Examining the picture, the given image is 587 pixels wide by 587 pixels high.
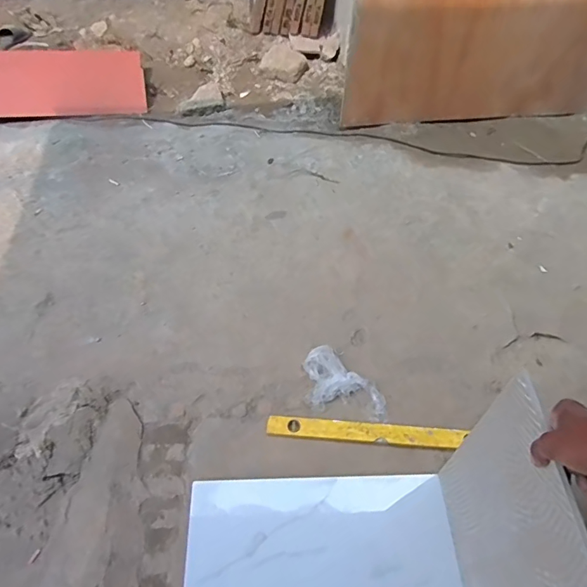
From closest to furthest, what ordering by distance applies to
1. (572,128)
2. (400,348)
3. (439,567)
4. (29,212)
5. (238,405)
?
(439,567) < (238,405) < (400,348) < (29,212) < (572,128)

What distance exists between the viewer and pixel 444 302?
144.9 cm

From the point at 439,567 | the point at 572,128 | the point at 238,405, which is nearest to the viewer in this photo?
the point at 439,567

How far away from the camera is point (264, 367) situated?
50.44 inches

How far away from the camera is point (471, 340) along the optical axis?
54.70 inches

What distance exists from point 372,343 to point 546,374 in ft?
1.761

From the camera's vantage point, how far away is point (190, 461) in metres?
1.173

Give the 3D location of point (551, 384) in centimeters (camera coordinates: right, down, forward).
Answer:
(78.1, 27.5, 134.3)

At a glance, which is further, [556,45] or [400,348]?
[556,45]

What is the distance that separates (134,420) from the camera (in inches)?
48.39

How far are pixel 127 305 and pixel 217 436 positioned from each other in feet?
1.739

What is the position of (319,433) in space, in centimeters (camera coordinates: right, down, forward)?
(7.0, 37.1, 117.7)

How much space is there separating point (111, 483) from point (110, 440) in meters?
0.113

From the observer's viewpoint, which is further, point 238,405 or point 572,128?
point 572,128

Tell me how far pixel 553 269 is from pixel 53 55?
8.466 ft

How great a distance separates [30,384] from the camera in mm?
1300

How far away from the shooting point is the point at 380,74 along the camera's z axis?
1.924 m

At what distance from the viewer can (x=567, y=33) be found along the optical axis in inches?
76.68

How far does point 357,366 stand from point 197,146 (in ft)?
3.987

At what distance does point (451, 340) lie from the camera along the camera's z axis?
4.568 feet

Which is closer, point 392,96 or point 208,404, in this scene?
point 208,404

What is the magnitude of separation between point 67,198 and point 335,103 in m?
1.328

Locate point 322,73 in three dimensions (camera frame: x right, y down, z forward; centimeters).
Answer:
(15.4, -114.6, 231.7)
